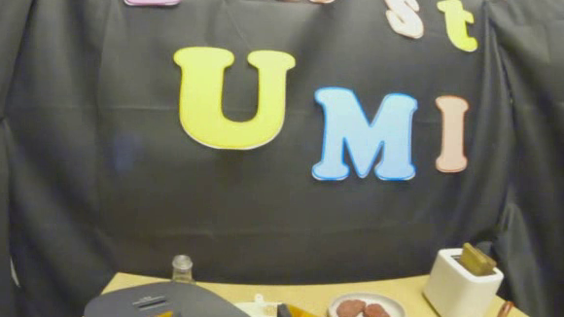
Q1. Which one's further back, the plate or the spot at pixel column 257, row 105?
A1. the spot at pixel column 257, row 105

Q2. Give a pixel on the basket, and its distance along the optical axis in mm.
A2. not found

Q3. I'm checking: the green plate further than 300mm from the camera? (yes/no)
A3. not found

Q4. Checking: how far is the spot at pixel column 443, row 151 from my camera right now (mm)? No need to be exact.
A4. approx. 998mm

